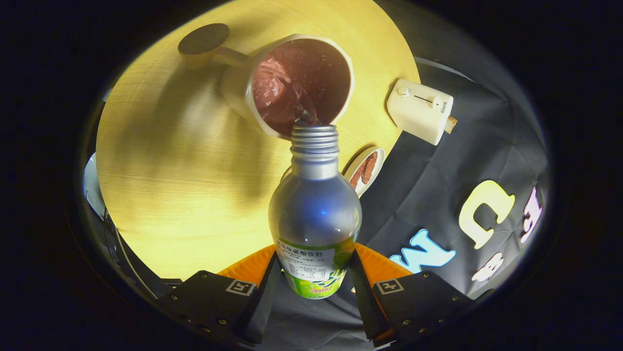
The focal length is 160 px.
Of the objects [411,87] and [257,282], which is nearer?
[257,282]

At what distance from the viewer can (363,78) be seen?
0.251 meters

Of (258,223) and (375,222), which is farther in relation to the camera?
(375,222)

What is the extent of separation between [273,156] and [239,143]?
0.064 meters

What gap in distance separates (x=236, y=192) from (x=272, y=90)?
7.21 inches

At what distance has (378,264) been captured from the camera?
0.311 ft

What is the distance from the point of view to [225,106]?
5.88 inches

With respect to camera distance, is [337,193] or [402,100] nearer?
[337,193]

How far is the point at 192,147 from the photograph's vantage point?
15.3cm

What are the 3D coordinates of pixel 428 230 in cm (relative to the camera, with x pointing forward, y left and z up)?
(55.3, -50.2, -24.8)

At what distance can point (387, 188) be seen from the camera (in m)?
0.668

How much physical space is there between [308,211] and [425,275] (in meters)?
0.088

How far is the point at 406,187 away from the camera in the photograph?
0.621 meters

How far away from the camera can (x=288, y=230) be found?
3.27 inches

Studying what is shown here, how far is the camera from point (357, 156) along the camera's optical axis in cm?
42.3

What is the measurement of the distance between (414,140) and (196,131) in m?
0.757

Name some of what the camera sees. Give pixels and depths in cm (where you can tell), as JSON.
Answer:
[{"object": "silver bottle", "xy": [315, 209], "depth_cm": 8.0}, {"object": "round yellow wooden table", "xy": [185, 161], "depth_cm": 15.4}, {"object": "dark round coaster", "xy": [203, 39]}, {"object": "white cup", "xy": [287, 83]}]

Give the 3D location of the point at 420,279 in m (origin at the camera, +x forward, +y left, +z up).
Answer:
(0.061, -0.062, -0.066)
